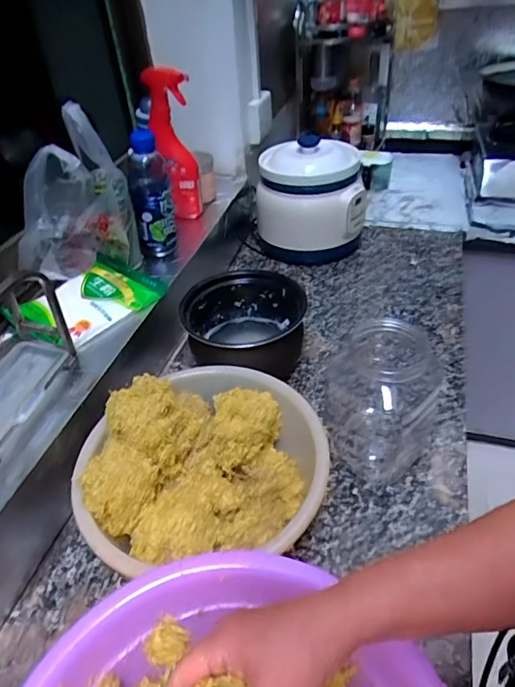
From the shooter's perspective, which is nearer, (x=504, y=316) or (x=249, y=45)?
(x=249, y=45)

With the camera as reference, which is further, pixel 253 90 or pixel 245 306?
pixel 253 90

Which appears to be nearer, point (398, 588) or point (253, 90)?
point (398, 588)

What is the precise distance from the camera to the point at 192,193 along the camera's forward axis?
0.941m

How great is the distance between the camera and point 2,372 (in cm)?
62.7

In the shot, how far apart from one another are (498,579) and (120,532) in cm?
38.7

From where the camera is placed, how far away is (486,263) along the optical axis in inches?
42.45

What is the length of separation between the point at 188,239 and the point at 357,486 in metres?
0.567

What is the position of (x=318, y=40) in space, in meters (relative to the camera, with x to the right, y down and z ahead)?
(0.163, -0.817, 1.291)

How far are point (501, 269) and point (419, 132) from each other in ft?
2.263

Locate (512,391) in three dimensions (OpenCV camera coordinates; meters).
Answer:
(0.734, 0.138, 1.379)

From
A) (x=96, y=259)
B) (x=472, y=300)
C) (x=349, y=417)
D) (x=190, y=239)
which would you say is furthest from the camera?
(x=472, y=300)

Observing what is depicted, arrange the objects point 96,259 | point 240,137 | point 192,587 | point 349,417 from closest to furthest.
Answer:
point 192,587
point 349,417
point 96,259
point 240,137

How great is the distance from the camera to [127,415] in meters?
0.569

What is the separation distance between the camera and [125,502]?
526 millimetres

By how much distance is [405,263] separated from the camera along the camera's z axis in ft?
3.383

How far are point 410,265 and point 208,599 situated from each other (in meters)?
0.792

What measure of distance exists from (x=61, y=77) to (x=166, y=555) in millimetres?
1030

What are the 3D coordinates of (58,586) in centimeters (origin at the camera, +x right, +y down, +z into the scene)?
(-23.4, 28.6, 56.3)

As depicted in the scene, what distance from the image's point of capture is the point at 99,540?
0.496 m

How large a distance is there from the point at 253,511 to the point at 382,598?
0.951 ft

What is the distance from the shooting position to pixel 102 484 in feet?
1.715

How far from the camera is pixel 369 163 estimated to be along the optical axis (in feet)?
4.409
